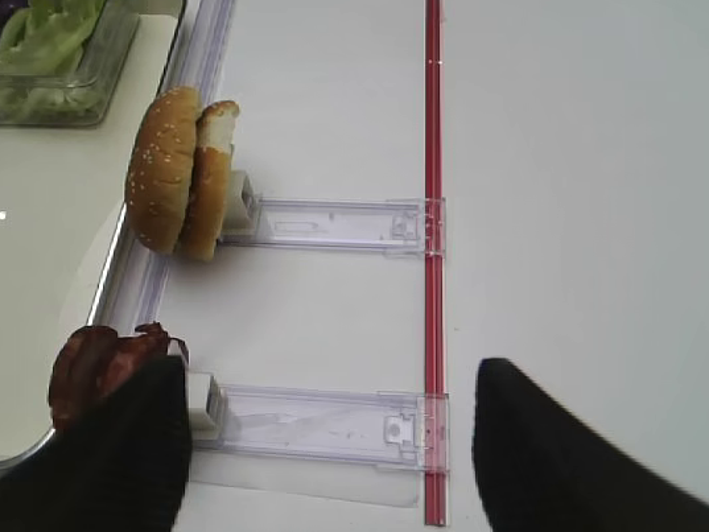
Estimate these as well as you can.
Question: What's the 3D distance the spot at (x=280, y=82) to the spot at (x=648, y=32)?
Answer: Just about 24.3 centimetres.

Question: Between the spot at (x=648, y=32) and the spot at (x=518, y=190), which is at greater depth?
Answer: It would be the spot at (x=648, y=32).

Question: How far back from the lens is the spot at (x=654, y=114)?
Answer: About 38.8 centimetres.

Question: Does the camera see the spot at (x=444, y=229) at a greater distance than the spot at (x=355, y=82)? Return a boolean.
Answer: False

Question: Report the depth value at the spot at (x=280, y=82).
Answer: The spot at (x=280, y=82) sits about 41.5 centimetres away.

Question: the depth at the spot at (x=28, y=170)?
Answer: Close to 38.4 centimetres.

